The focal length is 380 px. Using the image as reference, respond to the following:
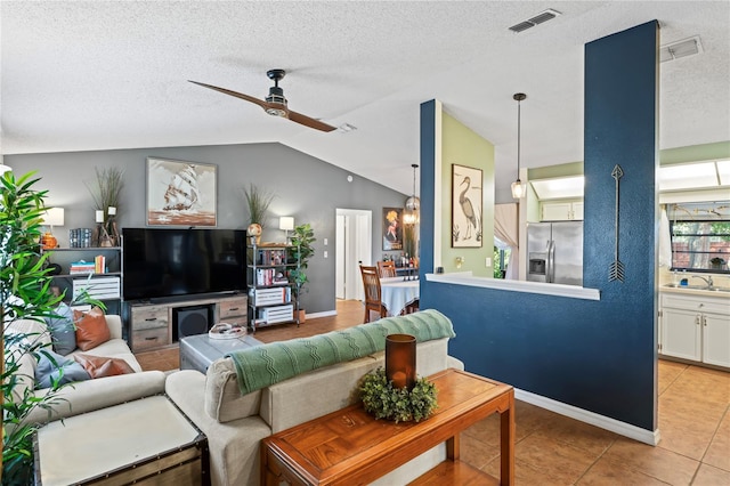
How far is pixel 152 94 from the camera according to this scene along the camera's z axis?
3164 mm

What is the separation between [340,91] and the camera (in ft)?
12.3

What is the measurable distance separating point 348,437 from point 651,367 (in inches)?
90.2

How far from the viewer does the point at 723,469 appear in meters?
2.29

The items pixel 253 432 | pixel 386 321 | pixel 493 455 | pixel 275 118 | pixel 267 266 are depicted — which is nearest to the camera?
pixel 253 432

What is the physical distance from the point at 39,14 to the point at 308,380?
2.18 meters

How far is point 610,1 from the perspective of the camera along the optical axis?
238 centimetres

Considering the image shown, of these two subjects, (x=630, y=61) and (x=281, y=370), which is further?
(x=630, y=61)

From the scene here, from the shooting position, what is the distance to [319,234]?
6887 millimetres

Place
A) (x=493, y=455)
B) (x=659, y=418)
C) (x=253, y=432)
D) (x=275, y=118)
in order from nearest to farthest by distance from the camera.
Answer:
(x=253, y=432), (x=493, y=455), (x=659, y=418), (x=275, y=118)

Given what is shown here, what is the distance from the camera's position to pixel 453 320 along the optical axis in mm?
3812

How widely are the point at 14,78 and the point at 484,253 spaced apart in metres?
4.52

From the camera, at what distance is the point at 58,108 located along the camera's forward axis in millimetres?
3170

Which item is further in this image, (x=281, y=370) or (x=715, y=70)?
(x=715, y=70)

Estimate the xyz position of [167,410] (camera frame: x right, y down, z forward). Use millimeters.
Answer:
(-1049, 886, 2029)

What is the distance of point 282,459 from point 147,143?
4709 mm

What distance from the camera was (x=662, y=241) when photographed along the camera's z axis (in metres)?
4.70

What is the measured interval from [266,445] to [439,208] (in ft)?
10.0

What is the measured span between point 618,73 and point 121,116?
4.22 metres

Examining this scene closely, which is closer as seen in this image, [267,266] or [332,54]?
[332,54]

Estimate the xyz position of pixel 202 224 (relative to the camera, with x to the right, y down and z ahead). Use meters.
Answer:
(-2.39, -0.28, 5.63)

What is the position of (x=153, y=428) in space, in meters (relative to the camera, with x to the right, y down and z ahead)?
(-1.00, 0.88, 1.81)

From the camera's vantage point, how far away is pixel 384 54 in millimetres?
2896
